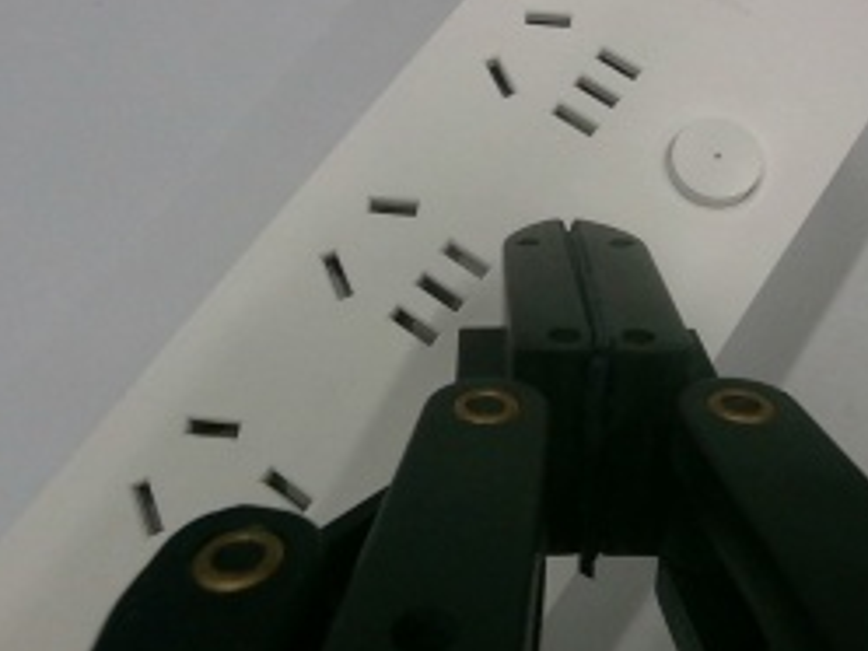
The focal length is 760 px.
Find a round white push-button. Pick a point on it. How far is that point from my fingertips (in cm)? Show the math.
Where the fingertips would meet: at (548, 293), depth ≈ 10.8 cm
Round white push-button: at (715, 162), depth ≈ 11.9 cm
Ahead = object depth - fingertip depth = 11.9 - 10.8 = 1.1 cm
Right of the fingertips ≈ 2.7 cm
Down from the fingertips ≈ -2.1 cm
Straight-line distance = √(ahead² + right² + down²) = √(1.1² + 2.7² + (-2.1)²) = 3.6 cm
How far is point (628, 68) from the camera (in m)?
0.126
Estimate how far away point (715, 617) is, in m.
0.071
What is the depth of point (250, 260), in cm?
11.6
